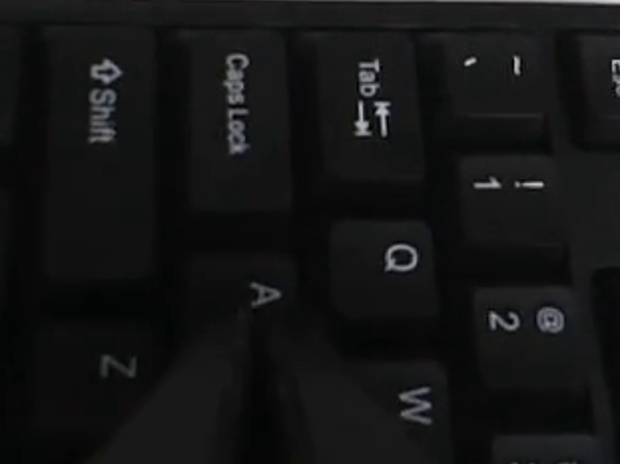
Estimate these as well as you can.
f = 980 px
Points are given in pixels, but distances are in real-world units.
[INFO] the spot at (74,235) distance from the spot at (509,329): 2.3 inches.
[INFO] the spot at (78,257) camera range: 5.0 inches.
[INFO] the spot at (126,64) camera range: 5.4 inches.
[INFO] estimated depth of the spot at (509,329): 5.3 inches.
